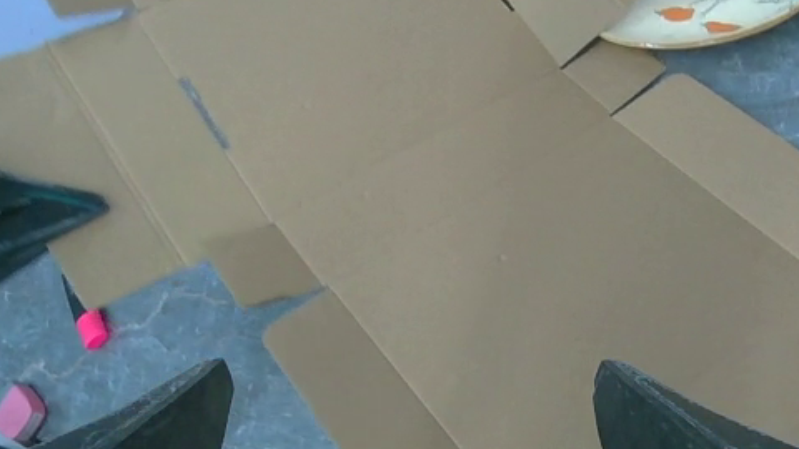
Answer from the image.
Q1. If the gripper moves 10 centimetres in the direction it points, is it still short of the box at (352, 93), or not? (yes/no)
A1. Yes.

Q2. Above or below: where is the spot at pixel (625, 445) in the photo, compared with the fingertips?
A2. Below.

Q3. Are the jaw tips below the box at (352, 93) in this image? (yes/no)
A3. Yes.

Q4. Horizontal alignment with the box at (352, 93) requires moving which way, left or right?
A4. Left.

